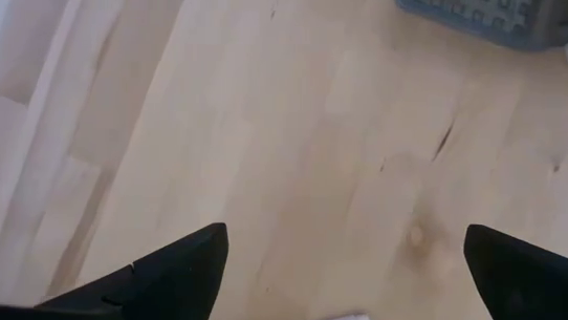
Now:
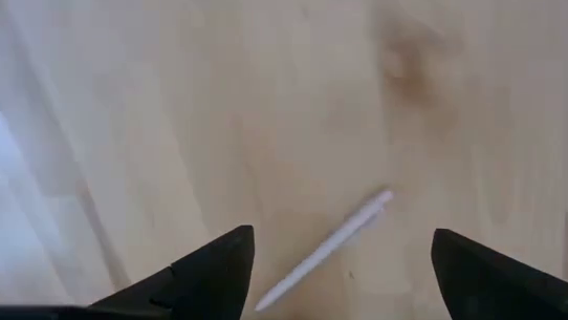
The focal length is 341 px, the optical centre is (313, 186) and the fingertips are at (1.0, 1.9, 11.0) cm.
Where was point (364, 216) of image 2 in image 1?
out of view
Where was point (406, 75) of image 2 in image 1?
[420, 246]
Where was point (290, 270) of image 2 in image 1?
out of view
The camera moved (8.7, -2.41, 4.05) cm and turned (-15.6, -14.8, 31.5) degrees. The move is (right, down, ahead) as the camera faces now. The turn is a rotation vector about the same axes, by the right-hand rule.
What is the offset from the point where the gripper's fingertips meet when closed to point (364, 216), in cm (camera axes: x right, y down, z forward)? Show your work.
Same point in image 1: out of view, so can't triangulate
Depth by eye ~ 22.3 cm
Right of the camera = (x - centre x) * depth / focal length = (364 - 313) * 22.3 / 341 = 3.3 cm
Down from the camera = (y - centre y) * depth / focal length = (216 - 186) * 22.3 / 341 = 2.0 cm
Offset = (right, down, depth) - fingertips = (3.3, 2.0, 22.3) - (1.0, 1.9, 11.0) = (2.3, 0.1, 11.3) cm
Between the fingers? no
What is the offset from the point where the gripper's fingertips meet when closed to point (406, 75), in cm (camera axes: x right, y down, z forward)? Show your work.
Same point in image 1: (420, 246)
Lens distortion: small
Without the rotation = (420, 246) rotated by (15.6, 14.8, -31.5) degrees = (518, 58)
Disparity in x = 518 - 406 = 112 px
Pixels from centre = 518 - 313 = 205 px
Depth = (focal length * move right - pixels from centre * move ahead) / disparity = (341 * 8.7 - 205 * 4.05) / 112 = (2966.7 - 830.25) / 112 = 2136.45 / 112 = 19.1 cm
Right of the camera = (x - centre x) * depth / focal length = (406 - 313) * 19.1 / 341 = 5.2 cm
Down from the camera = (y - centre y) * depth / focal length = (75 - 186) * 19.1 / 341 = -6.2 cm
Offset = (right, down, depth) - fingertips = (5.2, -6.2, 19.1) - (1.0, 1.9, 11.0) = (4.2, -8.1, 8.1) cm
Between the fingers? no
